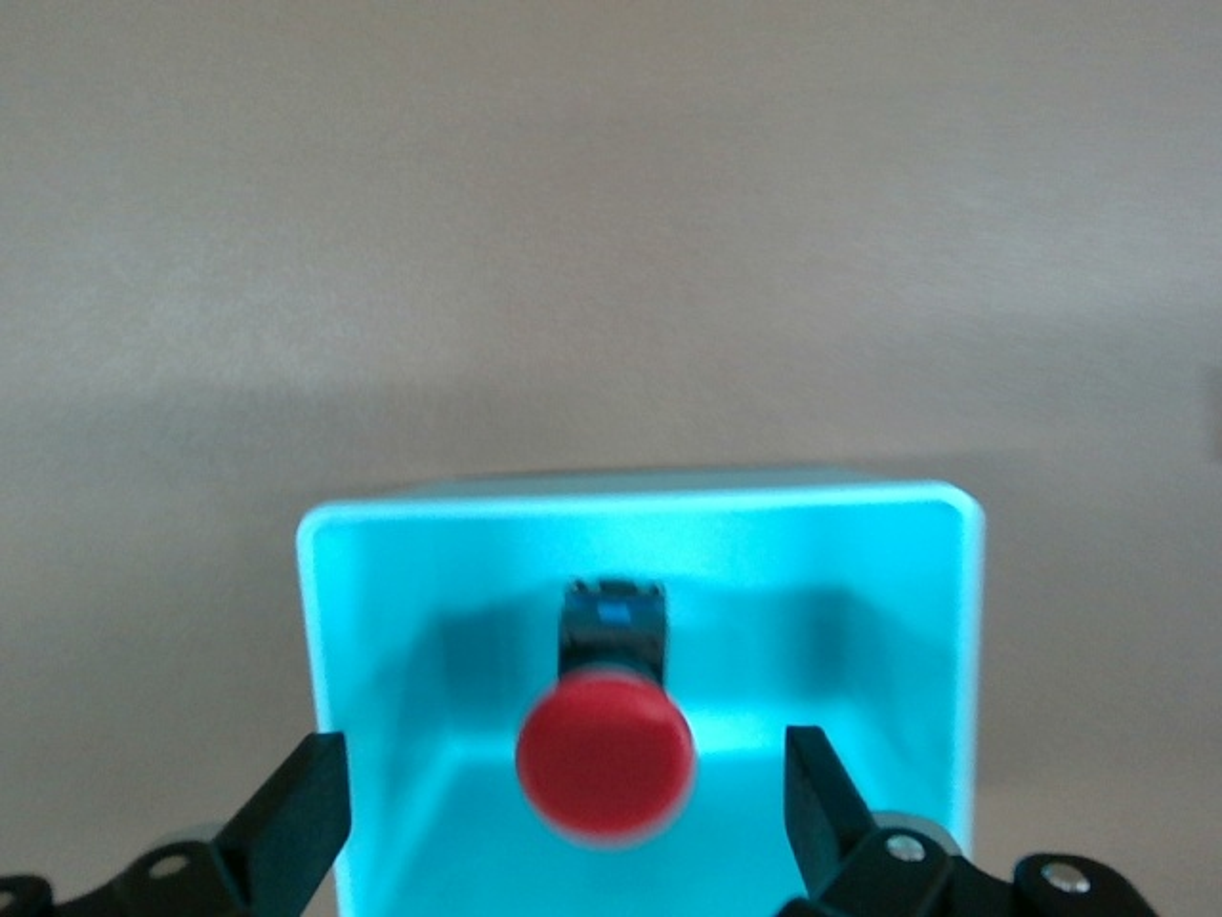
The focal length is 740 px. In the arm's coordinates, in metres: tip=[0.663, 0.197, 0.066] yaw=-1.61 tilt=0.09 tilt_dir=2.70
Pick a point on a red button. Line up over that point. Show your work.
Red button: at (606, 763)
Going straight down, the gripper lands at: (570, 746)
Gap right in the picture: about 0.009 m
Gap up in the picture: about 0.002 m
Picture right, in the arm's axes = (cos(yaw), sin(yaw)) = (cos(-1.61), sin(-1.61)) = (-0.039, -0.999)
Picture up, in the arm's axes = (-sin(yaw), cos(yaw)) = (0.999, -0.039)
Move = gap right * picture right + gap up * picture up = 0.009 * (-0.039, -0.999) + 0.002 * (0.999, -0.039) = (0.002, -0.009) m
Target = tip + move = (0.663, 0.197) + (0.002, -0.009) = (0.665, 0.188) m
Length of the move = sqrt(0.002^2 + (-0.009)^2) = 0.009 m
Lined up already (within 0.02 m)? 0.009 < 0.02, so yes
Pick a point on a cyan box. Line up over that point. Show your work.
Cyan box: at (365, 633)
Going straight down, the gripper lands at: (570, 746)
Gap right in the picture: about -0.052 m
Gap up in the picture: about 0.019 m
Picture right, in the arm's axes = (cos(yaw), sin(yaw)) = (cos(-1.61), sin(-1.61)) = (-0.039, -0.999)
Picture up, in the arm's axes = (-sin(yaw), cos(yaw)) = (0.999, -0.039)
Move = gap right * picture right + gap up * picture up = -0.052 * (-0.039, -0.999) + 0.019 * (0.999, -0.039) = (0.021, 0.051) m
Target = tip + move = (0.663, 0.197) + (0.021, 0.051) = (0.684, 0.248) m
Length of the move = sqrt(0.021^2 + 0.051^2) = 0.055 m
Lined up already (within 0.02 m)? 0.055 >= 0.02, so no
